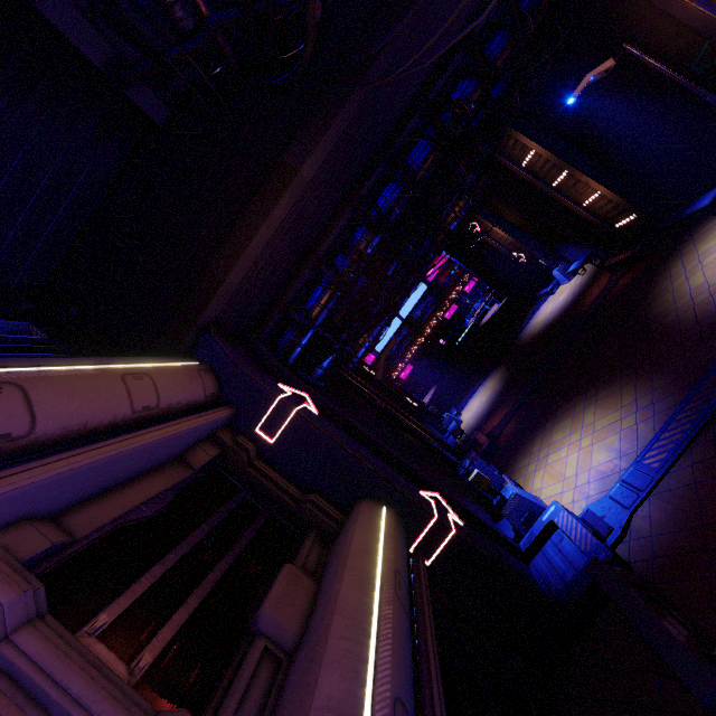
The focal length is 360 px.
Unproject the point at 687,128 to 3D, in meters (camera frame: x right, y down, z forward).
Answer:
(10.56, -7.37, 11.48)

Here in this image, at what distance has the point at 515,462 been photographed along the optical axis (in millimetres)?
13062

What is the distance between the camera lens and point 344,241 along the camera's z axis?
11.1 metres

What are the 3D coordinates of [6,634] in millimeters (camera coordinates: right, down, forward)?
(-2520, 1983, 2564)

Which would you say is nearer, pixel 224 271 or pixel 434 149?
pixel 224 271

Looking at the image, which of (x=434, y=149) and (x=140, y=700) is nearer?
(x=140, y=700)

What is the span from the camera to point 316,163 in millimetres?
7031

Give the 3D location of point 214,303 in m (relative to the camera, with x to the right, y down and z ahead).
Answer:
(-2.84, -1.07, 7.07)

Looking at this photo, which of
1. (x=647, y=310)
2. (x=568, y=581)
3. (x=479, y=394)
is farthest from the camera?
(x=479, y=394)

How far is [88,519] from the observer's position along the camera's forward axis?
13.3ft

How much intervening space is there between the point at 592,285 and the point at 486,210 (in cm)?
885

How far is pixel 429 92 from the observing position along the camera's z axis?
9352mm

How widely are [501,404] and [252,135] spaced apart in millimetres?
16164

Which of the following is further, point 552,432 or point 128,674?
point 552,432

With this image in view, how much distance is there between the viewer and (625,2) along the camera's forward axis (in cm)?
970

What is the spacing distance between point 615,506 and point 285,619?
7.24 m

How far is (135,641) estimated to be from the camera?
346 centimetres

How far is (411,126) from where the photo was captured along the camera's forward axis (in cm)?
966

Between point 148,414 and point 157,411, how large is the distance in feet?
0.63

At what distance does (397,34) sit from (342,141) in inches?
78.6

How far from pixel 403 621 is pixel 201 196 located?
7.88 meters

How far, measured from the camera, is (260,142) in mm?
6973

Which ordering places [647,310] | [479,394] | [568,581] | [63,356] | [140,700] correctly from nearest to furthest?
1. [140,700]
2. [63,356]
3. [568,581]
4. [647,310]
5. [479,394]
